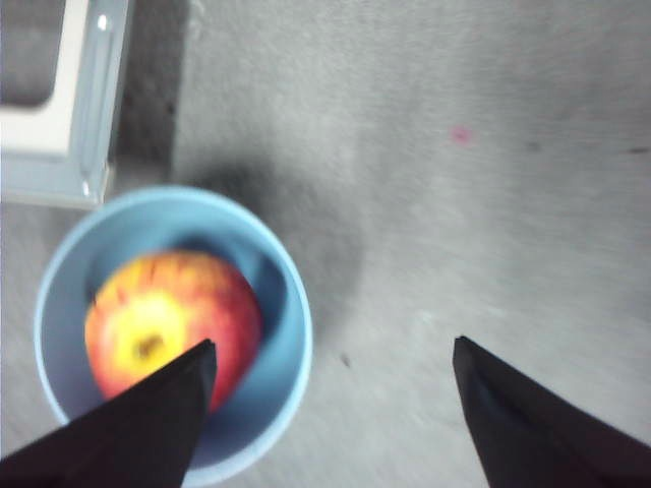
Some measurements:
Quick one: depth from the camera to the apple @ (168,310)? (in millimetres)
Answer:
about 184mm
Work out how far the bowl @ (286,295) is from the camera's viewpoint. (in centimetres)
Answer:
about 22.7cm
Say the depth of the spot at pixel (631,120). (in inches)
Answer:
about 9.3in
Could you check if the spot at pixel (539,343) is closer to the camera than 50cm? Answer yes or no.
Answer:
yes
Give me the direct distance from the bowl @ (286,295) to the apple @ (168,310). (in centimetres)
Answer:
about 6.1cm
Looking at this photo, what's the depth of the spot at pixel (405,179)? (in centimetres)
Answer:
about 24.5cm
